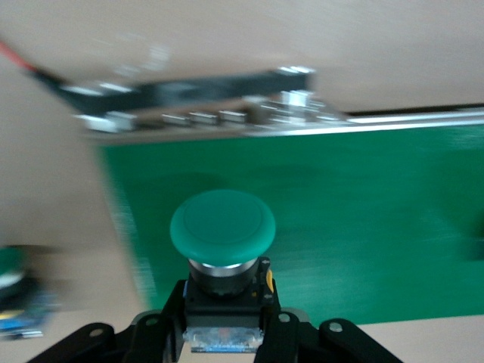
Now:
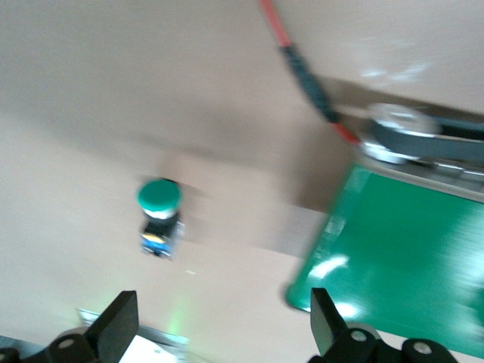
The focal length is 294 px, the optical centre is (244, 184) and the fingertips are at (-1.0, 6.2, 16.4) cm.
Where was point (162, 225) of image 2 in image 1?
[4, 298]
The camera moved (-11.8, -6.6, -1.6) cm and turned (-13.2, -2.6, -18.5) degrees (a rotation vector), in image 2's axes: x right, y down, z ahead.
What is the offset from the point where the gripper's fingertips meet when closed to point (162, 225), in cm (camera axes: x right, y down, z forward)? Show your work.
Same point in image 1: (4, 298)
Lens distortion: small
With the camera's turn undone = (4, 298) rotated by (13.2, 2.6, 18.5) degrees = (20, 151)
Disparity in x = 20 - 162 = -142 px
Pixels from centre = 20 - 244 = -224 px
Depth = (focal length × move right - pixels from centre × move ahead) / disparity = (294 × (-11.8) - (-224) × (-1.6)) / (-142) = (-3469.2 - 358.4) / (-142) = -3827.6 / (-142) = 27.0 cm
Right of the camera = (x - centre x) × depth / focal length = (162 - 244) × 27.0 / 294 = -7.5 cm
Down from the camera = (y - centre y) × depth / focal length = (225 - 184) × 27.0 / 294 = 3.8 cm
From the fingertips = (right, down, depth) - fingertips = (-7.5, 3.8, 27.0) - (-1.0, 6.2, 16.4) = (-6.5, -2.4, 10.6) cm
Between the fingers? no
